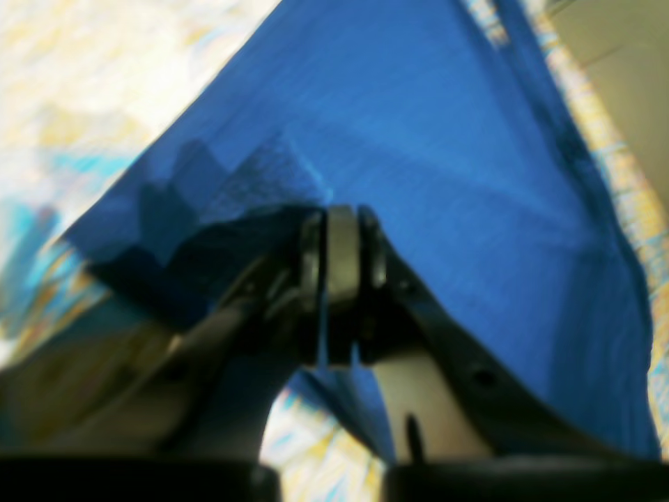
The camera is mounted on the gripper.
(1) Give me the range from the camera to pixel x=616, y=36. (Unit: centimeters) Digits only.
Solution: 60.1
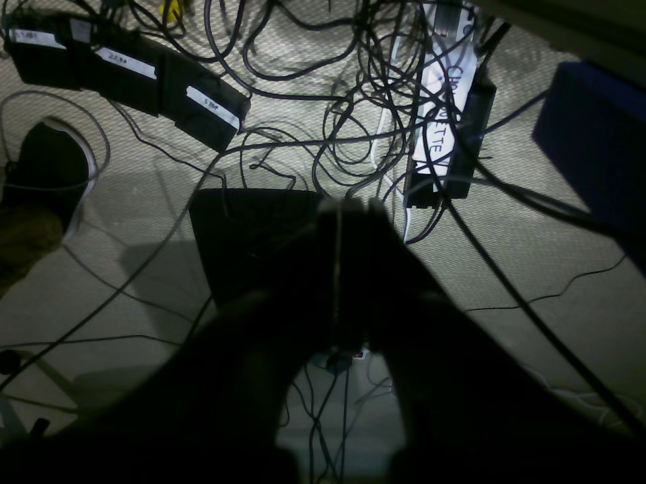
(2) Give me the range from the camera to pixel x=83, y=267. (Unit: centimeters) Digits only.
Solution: 93.5
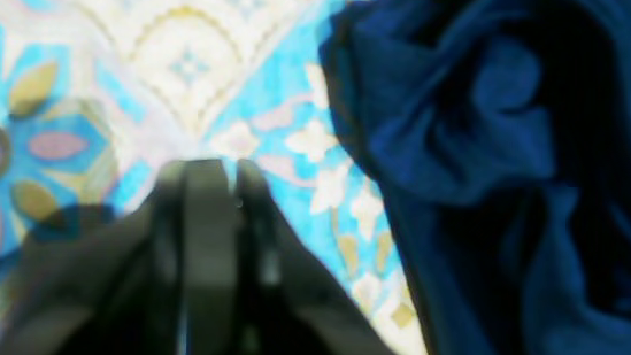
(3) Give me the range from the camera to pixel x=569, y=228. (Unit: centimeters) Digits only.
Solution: 24.9
